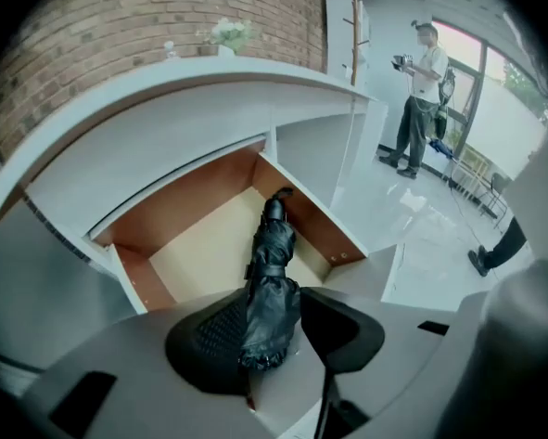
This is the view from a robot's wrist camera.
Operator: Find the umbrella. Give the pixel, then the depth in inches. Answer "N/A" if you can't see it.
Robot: (272, 263), 8.0 inches
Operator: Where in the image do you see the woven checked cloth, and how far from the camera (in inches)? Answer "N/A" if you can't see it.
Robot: N/A
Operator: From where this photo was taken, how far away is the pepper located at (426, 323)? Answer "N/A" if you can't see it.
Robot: N/A
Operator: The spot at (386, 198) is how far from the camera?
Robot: 42.9 inches.
